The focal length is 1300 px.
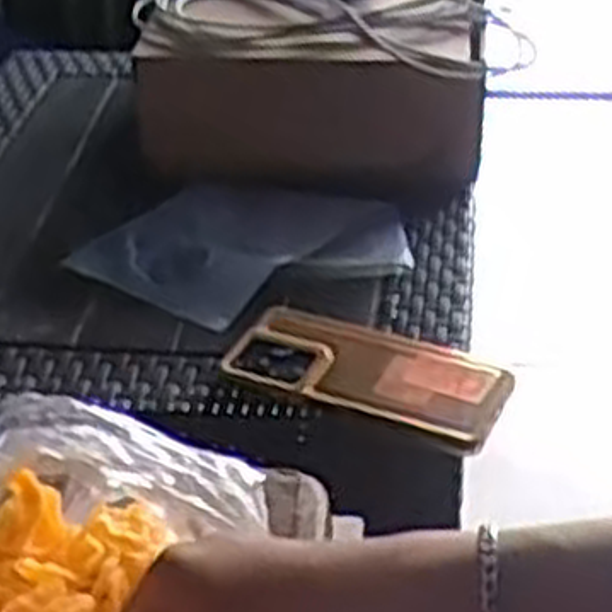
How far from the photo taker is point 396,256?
0.905 meters

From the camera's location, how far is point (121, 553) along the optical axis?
64.2 cm

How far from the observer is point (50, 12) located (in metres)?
1.999

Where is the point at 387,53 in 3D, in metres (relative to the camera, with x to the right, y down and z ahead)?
(0.059, -0.182, 0.943)

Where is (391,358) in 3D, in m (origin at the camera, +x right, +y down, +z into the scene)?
(0.053, 0.033, 0.801)

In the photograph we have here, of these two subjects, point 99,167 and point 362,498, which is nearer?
point 362,498

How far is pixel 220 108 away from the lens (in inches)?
39.67

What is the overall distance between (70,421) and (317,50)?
1.452 feet

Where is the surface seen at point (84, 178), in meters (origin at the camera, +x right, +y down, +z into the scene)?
(-0.164, -0.095, 0.980)

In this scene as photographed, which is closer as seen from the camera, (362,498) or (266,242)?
(362,498)

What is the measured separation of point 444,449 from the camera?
77.1 centimetres

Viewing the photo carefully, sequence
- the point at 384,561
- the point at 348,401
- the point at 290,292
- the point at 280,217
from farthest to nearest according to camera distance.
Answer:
the point at 280,217 → the point at 290,292 → the point at 348,401 → the point at 384,561

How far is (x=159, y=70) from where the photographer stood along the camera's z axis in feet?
3.243

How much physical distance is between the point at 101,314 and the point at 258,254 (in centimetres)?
11.7

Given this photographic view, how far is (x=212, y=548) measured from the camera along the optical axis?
0.471 metres

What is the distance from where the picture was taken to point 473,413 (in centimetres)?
76.6

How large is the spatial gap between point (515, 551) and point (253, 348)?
0.389 meters

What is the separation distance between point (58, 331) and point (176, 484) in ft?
0.823

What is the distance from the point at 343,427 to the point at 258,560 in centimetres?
31.7

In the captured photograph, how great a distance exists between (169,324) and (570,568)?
0.456 meters

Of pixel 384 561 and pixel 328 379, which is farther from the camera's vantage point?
pixel 328 379

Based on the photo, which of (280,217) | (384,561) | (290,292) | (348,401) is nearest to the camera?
(384,561)

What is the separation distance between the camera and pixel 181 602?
468 mm
